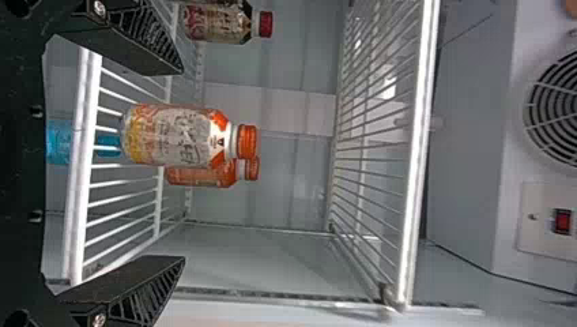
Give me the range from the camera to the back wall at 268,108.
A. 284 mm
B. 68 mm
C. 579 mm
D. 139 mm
C
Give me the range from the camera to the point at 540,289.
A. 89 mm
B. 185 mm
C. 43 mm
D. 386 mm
D
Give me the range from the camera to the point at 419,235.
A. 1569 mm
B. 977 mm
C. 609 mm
C
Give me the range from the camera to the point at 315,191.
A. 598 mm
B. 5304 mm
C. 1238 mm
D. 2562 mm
A
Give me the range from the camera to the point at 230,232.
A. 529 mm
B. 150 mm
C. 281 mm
A
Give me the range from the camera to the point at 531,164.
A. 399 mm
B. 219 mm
A
